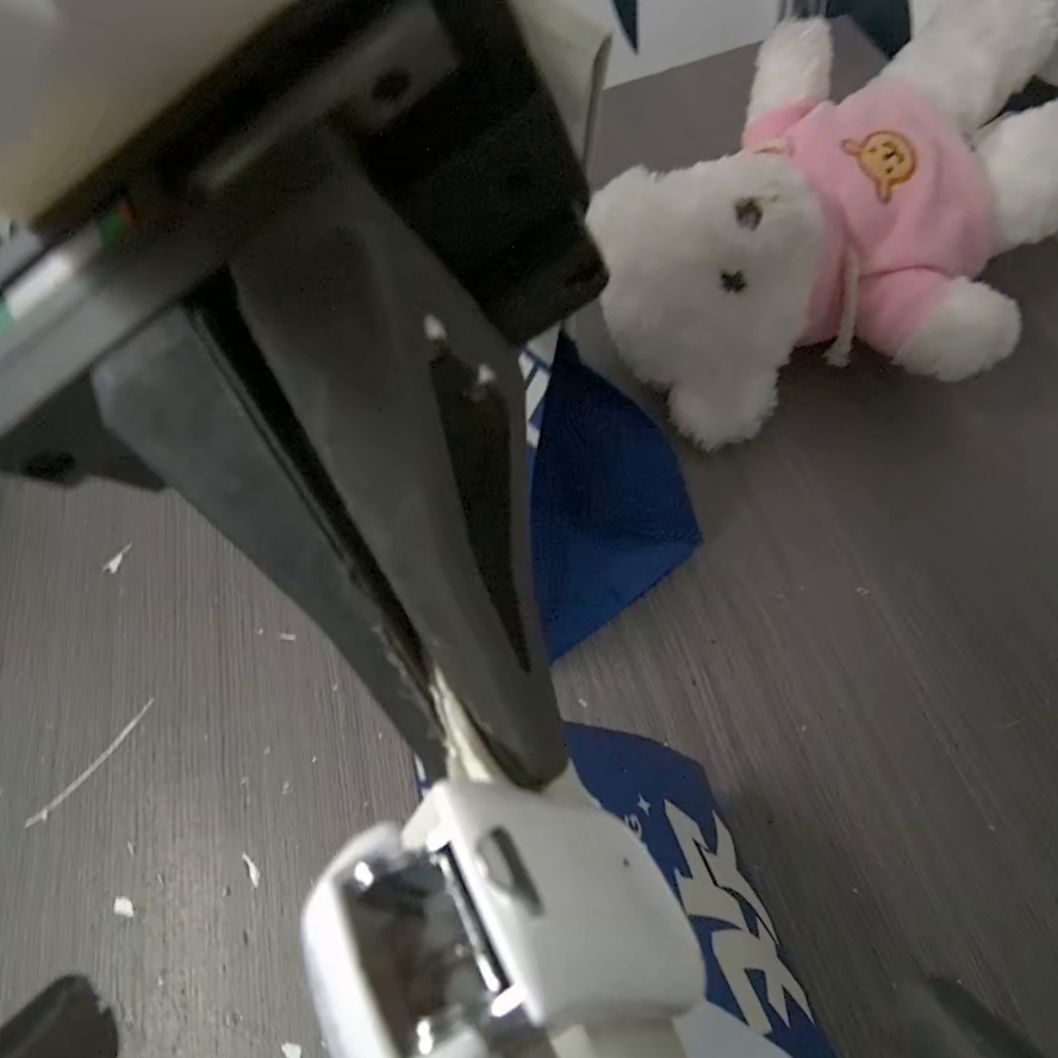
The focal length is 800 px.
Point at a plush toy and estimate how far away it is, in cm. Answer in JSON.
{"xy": [832, 232], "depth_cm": 41.7}
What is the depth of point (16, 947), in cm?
36.8
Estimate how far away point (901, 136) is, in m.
0.42
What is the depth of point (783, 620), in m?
0.40
